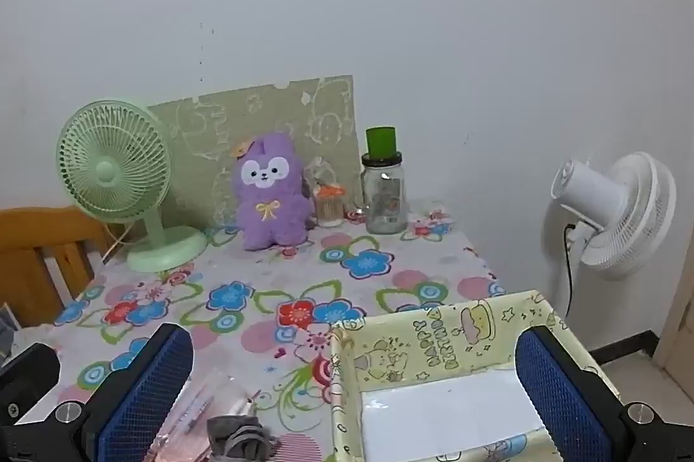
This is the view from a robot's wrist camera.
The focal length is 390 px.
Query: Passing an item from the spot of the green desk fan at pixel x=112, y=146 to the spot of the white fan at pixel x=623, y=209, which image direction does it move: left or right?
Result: right
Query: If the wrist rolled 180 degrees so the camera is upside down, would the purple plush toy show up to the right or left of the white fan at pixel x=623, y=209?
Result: right
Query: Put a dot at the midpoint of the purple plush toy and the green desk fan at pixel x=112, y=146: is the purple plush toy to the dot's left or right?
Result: right
